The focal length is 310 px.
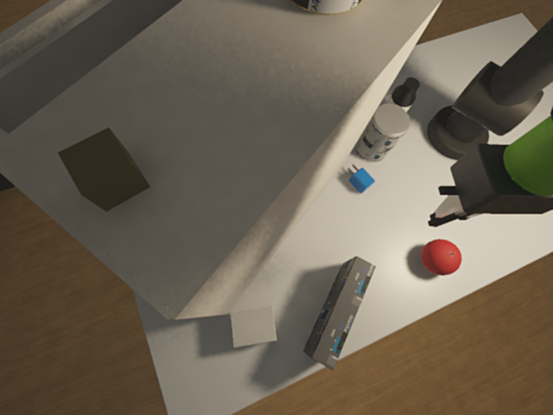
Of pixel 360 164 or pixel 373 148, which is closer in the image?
pixel 373 148

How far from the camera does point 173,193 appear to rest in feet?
0.704

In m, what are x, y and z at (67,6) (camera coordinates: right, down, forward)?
(-0.189, -0.182, 0.277)

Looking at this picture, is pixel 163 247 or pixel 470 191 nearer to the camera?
pixel 163 247

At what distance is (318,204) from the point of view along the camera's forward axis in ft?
2.044

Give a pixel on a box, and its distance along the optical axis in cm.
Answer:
(339, 311), 47.5 cm

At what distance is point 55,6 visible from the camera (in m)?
0.271

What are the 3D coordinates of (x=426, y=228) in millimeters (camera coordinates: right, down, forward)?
(306, 43, 622)

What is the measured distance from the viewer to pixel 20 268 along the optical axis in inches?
56.17

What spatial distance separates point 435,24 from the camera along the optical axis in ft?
6.961

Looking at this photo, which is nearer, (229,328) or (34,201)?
(34,201)

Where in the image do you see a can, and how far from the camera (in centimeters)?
(383, 132), 56.2 centimeters

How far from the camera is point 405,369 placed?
140.0 centimetres

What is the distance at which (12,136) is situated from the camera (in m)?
0.220

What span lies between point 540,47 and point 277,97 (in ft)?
1.459

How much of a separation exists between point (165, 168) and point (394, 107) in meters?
0.496

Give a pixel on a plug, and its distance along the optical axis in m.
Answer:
(360, 179), 0.608 m

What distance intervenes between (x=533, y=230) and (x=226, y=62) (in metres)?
0.713

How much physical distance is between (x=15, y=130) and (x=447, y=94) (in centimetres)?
82.1

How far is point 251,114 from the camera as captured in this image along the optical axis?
24.0 centimetres

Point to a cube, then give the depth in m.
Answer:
(104, 169), 0.182 m
